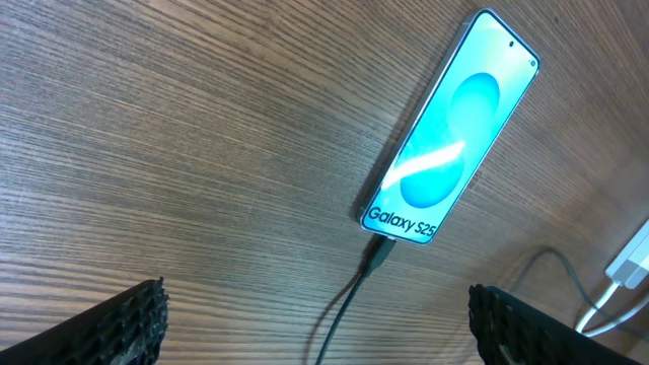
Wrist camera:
Could you work out the full three-part move from my fingertips to the phone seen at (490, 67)? Round it.

right by 10 centimeters, up by 5 centimeters, forward by 14 centimeters

